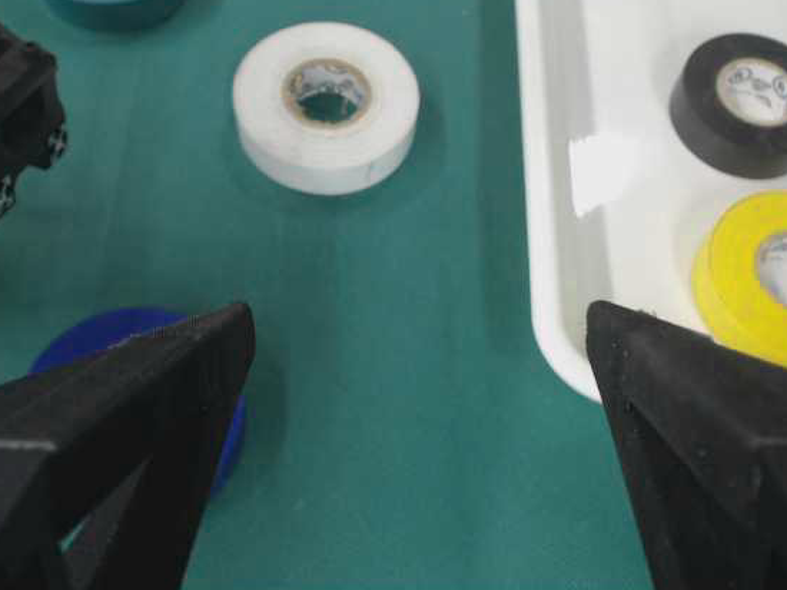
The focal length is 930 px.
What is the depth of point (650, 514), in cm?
12.7
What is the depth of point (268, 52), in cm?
38.4
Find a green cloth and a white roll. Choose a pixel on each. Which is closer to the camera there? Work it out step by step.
Green cloth: pixel (421, 458), depth ≈ 32.8 cm
White roll: pixel (332, 155), depth ≈ 36.5 cm
Depths: 32.8 < 36.5
Closer: green cloth
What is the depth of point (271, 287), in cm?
35.4
